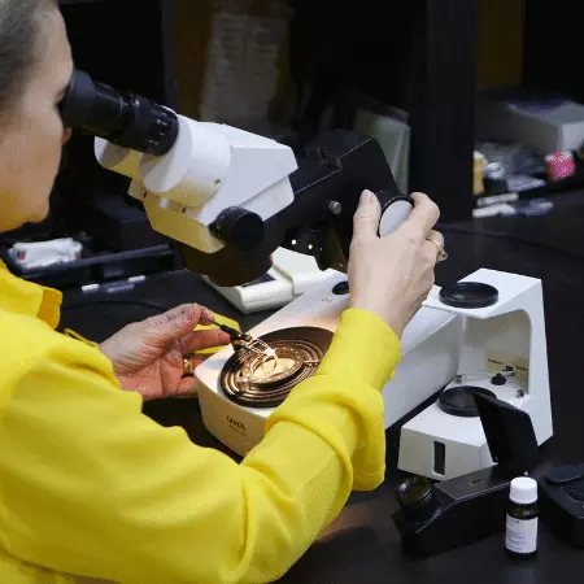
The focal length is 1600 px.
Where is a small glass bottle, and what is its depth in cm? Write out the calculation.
Position in the image: (522, 519)
Edge pixels: (521, 558), (524, 476)
Size in pixels = √((524 - 521)² + (558 - 476)²) = 82 px
True size ≈ 6.8 cm
Depth = focal length · true size / size in pixels = 1600 · 6.8 / 82 = 132.7 cm
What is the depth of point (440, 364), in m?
1.562
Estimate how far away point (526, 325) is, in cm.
150.3
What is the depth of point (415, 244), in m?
1.421
